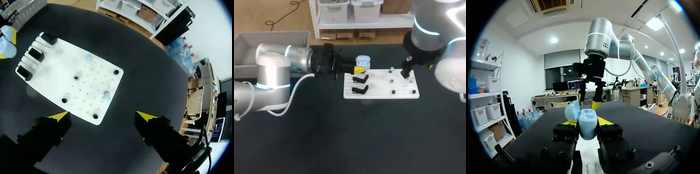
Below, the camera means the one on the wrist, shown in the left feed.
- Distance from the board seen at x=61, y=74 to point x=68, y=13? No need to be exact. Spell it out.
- Twenty-six centimetres
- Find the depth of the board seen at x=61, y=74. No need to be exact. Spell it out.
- Eighteen centimetres
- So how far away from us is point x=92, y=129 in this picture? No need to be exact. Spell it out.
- Twenty centimetres
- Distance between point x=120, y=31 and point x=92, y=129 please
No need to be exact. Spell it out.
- Thirty-two centimetres
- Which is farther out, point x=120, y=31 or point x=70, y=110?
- Point x=120, y=31
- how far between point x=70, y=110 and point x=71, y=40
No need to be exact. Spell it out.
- Nineteen centimetres
